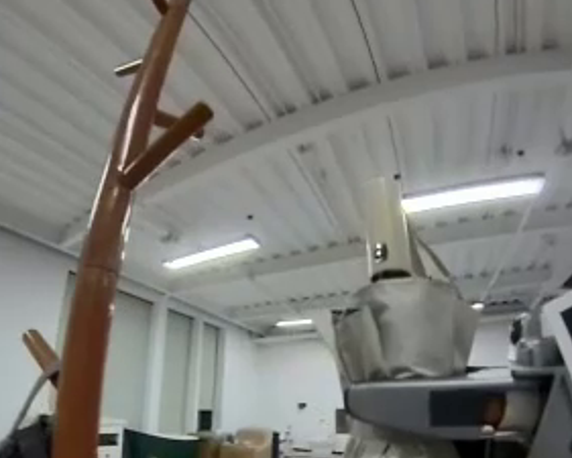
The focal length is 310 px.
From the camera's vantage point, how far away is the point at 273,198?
2.87 m

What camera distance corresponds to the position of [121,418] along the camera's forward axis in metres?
3.00

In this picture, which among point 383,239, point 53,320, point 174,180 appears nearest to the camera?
point 383,239

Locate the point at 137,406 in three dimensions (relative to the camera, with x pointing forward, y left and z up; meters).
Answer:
(3.326, 2.000, -2.340)

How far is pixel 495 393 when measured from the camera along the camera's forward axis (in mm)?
128

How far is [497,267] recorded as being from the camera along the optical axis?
409.5cm

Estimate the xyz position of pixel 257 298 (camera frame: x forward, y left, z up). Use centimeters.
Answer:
(494.1, 45.3, -112.2)

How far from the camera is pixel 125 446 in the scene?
267.5 centimetres

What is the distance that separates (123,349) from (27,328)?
4.526 feet

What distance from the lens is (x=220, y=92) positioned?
191.4cm

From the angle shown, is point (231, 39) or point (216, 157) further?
point (216, 157)

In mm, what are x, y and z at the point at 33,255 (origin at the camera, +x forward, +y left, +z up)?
(2644, 2675, -122)

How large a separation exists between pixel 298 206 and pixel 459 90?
165.7cm

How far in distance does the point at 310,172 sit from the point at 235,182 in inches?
24.58

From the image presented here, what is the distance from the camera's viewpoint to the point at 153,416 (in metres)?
3.41

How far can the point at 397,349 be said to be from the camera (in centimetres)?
17.1

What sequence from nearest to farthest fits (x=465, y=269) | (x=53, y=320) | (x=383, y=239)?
1. (x=383, y=239)
2. (x=53, y=320)
3. (x=465, y=269)

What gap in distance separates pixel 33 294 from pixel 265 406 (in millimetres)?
3968

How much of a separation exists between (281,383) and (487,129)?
175.33 inches

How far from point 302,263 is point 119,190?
3.52m

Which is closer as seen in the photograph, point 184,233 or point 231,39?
point 231,39

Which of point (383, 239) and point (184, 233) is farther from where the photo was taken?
point (184, 233)

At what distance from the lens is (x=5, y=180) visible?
2.16 metres
